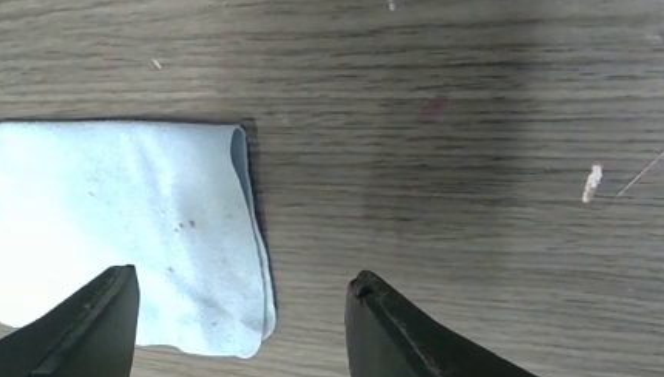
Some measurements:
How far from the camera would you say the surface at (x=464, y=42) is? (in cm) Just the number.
13.6
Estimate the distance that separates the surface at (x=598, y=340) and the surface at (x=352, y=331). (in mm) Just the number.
58
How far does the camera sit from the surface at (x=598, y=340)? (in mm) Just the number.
156
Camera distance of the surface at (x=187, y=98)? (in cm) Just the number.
15.7
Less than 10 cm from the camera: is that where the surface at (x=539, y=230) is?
no
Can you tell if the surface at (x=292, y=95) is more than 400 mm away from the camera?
no
